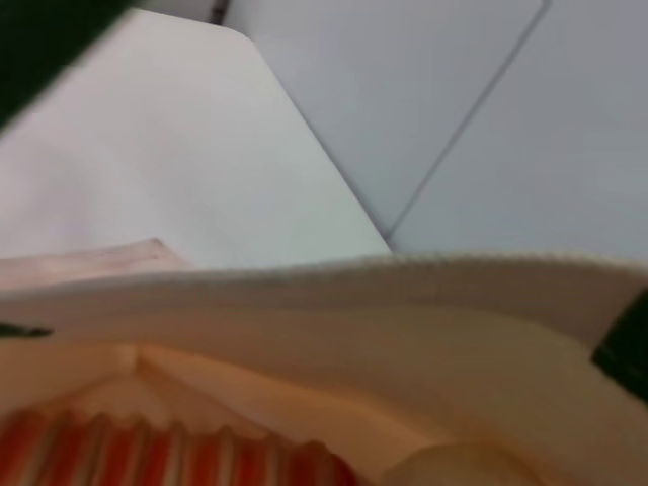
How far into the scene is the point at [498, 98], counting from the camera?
about 43.2 cm
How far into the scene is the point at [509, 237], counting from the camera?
about 42.7 cm
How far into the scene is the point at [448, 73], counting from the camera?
about 46.8 cm
